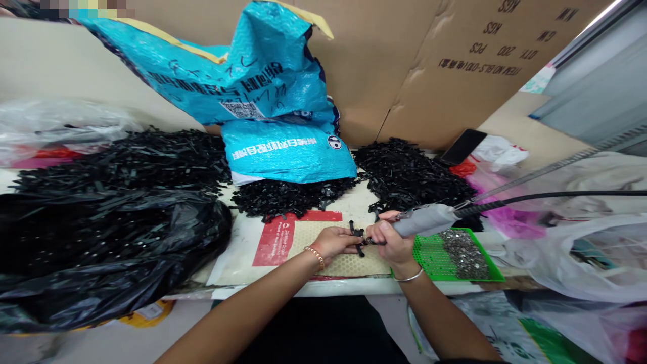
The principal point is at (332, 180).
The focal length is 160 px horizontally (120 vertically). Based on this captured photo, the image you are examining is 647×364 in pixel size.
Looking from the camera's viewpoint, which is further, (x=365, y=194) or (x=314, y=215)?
(x=365, y=194)

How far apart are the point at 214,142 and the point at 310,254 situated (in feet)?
1.835

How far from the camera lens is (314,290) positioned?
318 mm

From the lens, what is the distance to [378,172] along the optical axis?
57.5 centimetres

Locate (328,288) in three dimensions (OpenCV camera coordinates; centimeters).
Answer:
(-0.8, 29.4, 32.4)

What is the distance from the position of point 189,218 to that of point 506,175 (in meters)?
0.847

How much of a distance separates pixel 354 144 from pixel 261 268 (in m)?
0.605

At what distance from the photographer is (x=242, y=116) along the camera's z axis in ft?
1.150

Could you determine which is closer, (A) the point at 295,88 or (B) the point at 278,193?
(A) the point at 295,88

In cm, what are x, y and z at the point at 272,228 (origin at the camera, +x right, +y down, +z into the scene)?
(-15.5, 16.6, 41.0)

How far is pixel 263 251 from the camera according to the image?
14.36 inches

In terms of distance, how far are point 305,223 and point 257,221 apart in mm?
131

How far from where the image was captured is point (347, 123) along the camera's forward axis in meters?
0.567

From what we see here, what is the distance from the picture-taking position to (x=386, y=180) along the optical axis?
21.26 inches

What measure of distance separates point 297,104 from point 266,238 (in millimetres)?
428

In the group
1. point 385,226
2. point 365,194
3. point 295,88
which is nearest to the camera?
point 385,226

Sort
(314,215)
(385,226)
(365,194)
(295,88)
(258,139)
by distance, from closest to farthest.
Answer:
(385,226)
(295,88)
(258,139)
(314,215)
(365,194)

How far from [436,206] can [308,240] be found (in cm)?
29.6

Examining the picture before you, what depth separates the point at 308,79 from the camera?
12.52 inches

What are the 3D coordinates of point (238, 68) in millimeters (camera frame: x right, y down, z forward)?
(-145, -229, 244)

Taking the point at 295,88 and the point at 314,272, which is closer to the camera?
the point at 314,272

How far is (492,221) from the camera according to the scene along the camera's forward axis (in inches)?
17.51

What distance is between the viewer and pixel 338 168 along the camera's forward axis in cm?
43.6
